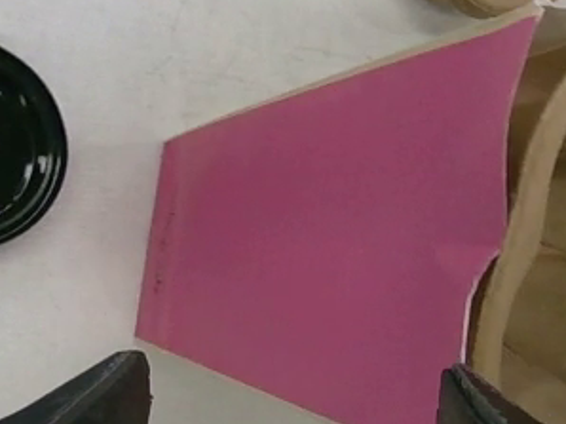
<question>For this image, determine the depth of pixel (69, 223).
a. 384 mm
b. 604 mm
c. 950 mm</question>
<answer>a. 384 mm</answer>
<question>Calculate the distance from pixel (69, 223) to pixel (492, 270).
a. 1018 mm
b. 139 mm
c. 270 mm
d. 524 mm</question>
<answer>c. 270 mm</answer>
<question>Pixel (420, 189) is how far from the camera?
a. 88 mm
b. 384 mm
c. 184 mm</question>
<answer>c. 184 mm</answer>
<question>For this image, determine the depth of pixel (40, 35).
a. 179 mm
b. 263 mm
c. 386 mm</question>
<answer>c. 386 mm</answer>
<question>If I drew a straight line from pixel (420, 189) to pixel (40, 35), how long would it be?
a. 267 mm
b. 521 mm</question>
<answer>a. 267 mm</answer>
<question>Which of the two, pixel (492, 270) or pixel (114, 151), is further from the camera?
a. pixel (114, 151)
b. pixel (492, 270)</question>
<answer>a. pixel (114, 151)</answer>
